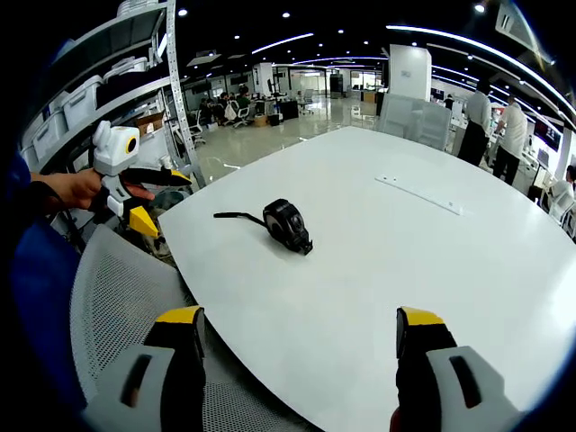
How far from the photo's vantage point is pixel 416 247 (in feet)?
1.107

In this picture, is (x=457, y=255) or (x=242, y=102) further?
(x=242, y=102)

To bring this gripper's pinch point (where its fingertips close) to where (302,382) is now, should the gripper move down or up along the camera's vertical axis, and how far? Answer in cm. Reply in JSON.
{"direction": "down", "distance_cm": 15.3}

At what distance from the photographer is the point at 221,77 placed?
15.483 ft

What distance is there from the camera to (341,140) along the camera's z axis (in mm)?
850

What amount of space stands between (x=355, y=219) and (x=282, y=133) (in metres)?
3.748

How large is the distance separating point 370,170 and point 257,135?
3774 mm

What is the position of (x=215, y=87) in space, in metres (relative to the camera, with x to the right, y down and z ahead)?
(-2.645, -4.414, 4.808)

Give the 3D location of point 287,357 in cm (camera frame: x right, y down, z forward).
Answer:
(-1.1, 19.2, 21.8)

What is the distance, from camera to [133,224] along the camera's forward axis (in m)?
0.172

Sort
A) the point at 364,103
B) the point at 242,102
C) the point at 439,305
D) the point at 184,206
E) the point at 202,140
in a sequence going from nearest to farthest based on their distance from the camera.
the point at 439,305, the point at 184,206, the point at 202,140, the point at 242,102, the point at 364,103

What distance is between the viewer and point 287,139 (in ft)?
10.885

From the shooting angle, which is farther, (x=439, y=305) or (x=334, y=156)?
(x=334, y=156)

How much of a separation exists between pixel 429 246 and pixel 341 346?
0.278 meters

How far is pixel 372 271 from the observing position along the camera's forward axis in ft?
1.030

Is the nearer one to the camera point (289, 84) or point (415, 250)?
point (415, 250)

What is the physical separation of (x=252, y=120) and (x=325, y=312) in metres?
5.364

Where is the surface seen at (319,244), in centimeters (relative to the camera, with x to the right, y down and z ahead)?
(4.9, 4.7, 37.5)

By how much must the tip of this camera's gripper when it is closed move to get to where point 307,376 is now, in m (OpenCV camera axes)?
(0.012, 0.148, 0.069)

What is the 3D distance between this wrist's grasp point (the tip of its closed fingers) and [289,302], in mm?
176

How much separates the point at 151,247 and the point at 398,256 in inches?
50.34

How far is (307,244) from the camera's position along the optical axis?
35.9cm

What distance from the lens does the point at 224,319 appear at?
0.879ft

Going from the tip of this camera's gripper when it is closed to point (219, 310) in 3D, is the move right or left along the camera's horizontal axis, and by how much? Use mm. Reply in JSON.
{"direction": "left", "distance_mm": 132}

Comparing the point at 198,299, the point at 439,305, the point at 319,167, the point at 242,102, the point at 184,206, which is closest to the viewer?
the point at 439,305

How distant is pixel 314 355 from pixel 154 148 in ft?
4.353

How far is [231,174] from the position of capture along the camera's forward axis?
66.6 cm
